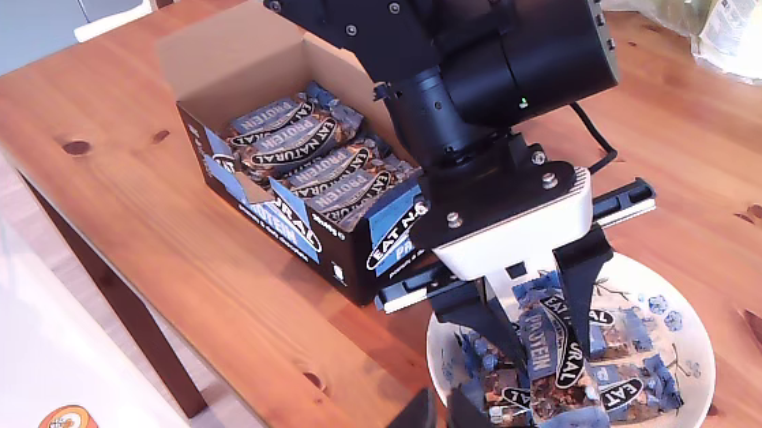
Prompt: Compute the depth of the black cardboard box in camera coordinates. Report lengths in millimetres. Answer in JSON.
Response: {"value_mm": 564}

